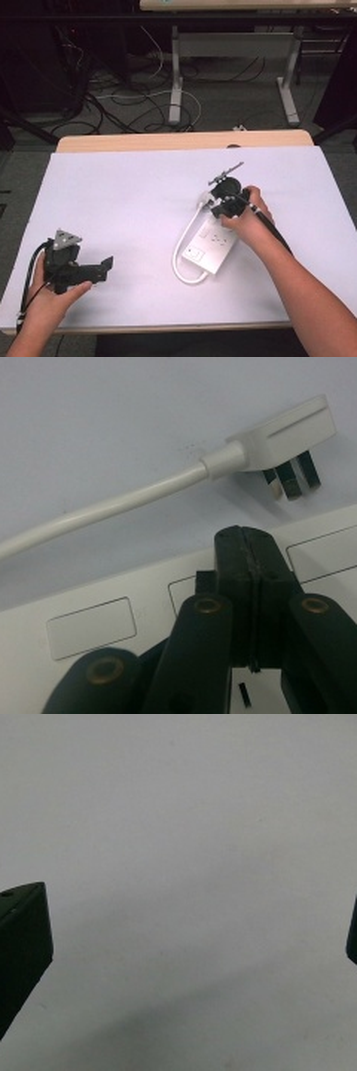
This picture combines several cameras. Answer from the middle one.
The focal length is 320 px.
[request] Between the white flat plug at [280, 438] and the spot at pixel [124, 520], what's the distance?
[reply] Approx. 0.076 metres
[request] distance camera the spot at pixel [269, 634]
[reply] Approx. 0.074 metres
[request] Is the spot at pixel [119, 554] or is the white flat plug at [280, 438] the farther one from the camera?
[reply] The spot at pixel [119, 554]
